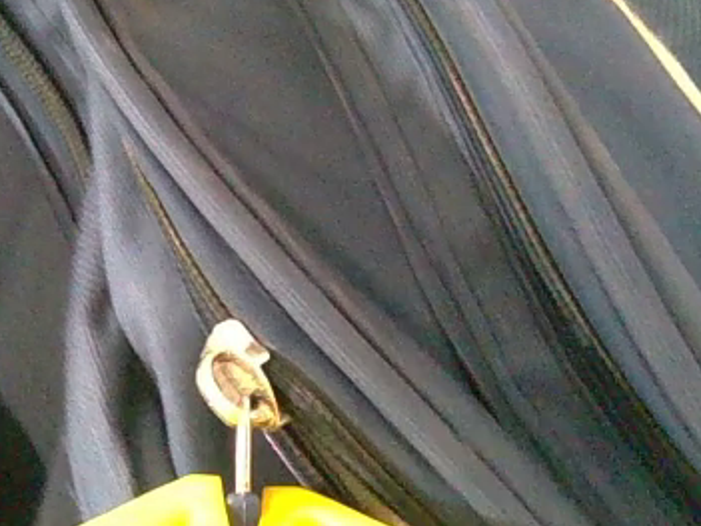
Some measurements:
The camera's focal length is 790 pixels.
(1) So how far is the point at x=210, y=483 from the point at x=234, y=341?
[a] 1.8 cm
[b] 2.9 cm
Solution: [a] 1.8 cm
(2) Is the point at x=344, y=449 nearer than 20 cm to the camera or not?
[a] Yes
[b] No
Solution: [a] Yes
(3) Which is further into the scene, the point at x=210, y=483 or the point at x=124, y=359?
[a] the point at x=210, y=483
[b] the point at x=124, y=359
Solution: [b] the point at x=124, y=359
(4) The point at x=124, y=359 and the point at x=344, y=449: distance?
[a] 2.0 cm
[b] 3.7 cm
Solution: [b] 3.7 cm
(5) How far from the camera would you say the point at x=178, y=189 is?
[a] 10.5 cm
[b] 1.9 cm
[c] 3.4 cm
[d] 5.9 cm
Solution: [a] 10.5 cm
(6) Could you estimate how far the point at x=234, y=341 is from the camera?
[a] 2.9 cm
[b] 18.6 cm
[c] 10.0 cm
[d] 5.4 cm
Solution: [c] 10.0 cm
